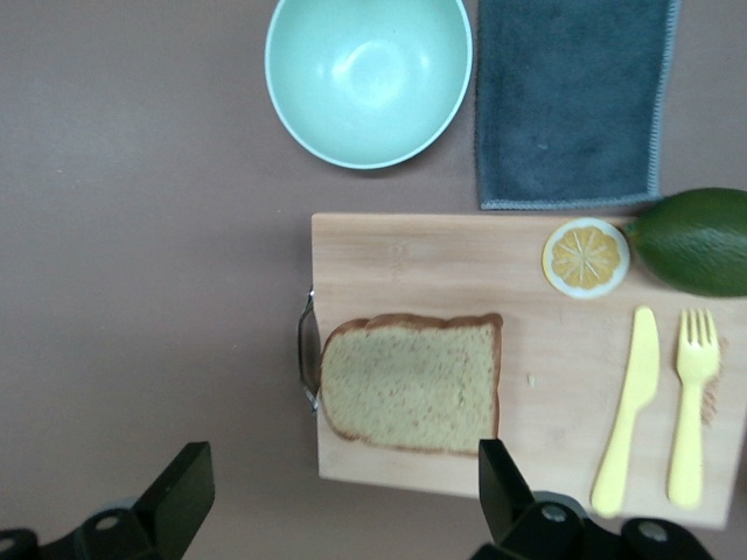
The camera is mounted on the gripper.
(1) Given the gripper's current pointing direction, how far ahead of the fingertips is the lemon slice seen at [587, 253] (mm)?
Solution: 163
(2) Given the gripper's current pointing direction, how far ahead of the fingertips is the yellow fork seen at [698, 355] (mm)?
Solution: 150
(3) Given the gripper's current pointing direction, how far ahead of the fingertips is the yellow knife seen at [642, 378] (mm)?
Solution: 165
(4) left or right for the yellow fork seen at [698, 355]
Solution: right
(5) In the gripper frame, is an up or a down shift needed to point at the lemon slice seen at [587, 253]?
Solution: up
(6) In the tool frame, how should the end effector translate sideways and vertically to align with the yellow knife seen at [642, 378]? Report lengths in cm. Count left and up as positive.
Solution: [-21.1, -3.2]
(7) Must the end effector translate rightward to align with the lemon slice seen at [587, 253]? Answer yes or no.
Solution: Yes.
